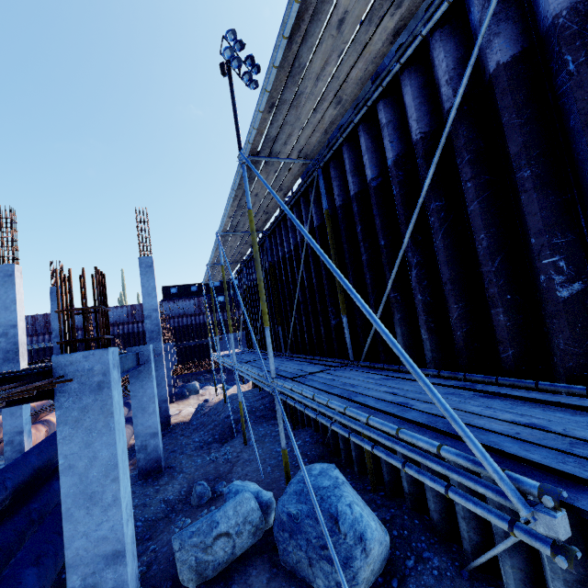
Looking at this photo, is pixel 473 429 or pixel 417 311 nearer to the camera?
pixel 473 429

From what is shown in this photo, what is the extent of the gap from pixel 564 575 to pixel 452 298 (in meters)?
2.65

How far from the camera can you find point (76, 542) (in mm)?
3436

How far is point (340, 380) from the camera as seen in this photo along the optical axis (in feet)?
13.5

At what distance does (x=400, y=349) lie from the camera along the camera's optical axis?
6.02 ft

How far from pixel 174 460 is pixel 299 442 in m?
4.35

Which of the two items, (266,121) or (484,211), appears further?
(266,121)

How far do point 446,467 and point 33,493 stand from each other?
8696 millimetres

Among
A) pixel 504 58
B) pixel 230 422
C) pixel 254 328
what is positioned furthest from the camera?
pixel 254 328

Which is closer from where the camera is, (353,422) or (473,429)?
(473,429)

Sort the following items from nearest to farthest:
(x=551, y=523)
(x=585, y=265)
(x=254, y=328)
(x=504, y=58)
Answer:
(x=551, y=523), (x=585, y=265), (x=504, y=58), (x=254, y=328)

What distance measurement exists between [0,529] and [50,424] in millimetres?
17083

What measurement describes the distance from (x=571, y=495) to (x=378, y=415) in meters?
1.39

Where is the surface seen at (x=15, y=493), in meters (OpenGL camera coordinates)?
(-5.68, -4.07, -5.99)

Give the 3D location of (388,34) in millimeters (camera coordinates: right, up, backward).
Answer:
(1069, 2947, -3338)

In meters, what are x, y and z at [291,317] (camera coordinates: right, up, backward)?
(-0.07, -0.67, -8.46)

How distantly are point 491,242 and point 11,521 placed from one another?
8876 mm

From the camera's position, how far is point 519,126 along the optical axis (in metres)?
2.58

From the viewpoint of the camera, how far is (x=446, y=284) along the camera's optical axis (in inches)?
136

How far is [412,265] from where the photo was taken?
3895 millimetres

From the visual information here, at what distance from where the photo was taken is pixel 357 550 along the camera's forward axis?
3.29 metres

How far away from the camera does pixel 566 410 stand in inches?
82.9

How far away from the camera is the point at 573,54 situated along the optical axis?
2189mm
